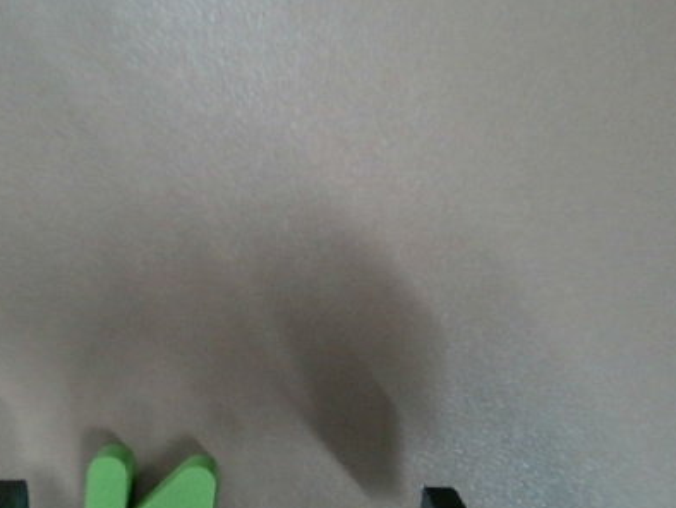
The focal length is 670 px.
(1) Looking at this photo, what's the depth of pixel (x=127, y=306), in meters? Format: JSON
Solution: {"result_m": 0.154}
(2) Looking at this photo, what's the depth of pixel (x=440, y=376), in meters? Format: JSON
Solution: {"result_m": 0.164}
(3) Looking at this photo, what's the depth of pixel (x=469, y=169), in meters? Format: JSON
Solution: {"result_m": 0.159}
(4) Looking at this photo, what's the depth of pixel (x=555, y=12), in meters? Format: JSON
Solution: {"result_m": 0.156}
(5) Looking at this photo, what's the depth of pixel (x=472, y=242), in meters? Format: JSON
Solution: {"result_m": 0.161}
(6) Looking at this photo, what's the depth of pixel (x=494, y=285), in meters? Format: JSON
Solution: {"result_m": 0.163}
